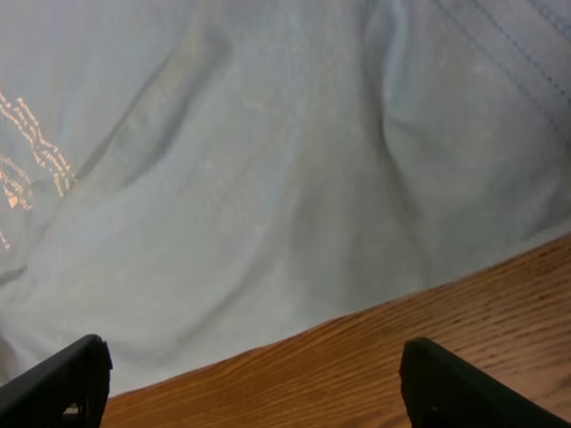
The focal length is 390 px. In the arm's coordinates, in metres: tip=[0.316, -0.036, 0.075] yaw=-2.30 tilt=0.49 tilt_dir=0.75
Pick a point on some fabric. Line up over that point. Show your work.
Fabric: at (205, 172)
Going straight down, the gripper lands at: (350, 231)
Error right in the image ≈ -0.074 m
Error up in the image ≈ 0.015 m
Image right, in the arm's axes = (cos(yaw), sin(yaw)) = (cos(-2.30), sin(-2.30)) = (-0.666, -0.746)
Image up, in the arm's axes = (-sin(yaw), cos(yaw)) = (0.746, -0.666)
Move = error right × image right + error up × image up = -0.074 × (-0.666, -0.746) + 0.015 × (0.746, -0.666) = (0.060, 0.045) m
New position = tip + move = (0.316, -0.036) + (0.060, 0.045) = (0.376, 0.009) m
Length of the move = √(0.060² + 0.045²) = 0.075 m
Lined up to begin with (within 0.02 m)? 0.075 ≥ 0.02, so no
